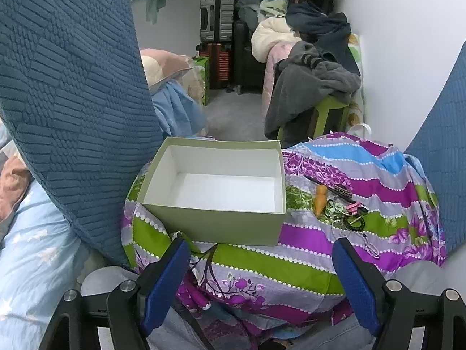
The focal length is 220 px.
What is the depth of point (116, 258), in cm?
32.7
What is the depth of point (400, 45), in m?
0.635
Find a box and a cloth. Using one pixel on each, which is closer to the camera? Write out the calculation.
Box: at (210, 190), depth ≈ 48.3 cm
Cloth: at (330, 30), depth ≈ 98.3 cm
Depths: 48.3 < 98.3
Closer: box
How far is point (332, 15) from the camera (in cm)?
102.3
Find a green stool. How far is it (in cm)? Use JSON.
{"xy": [328, 104], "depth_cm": 87.6}
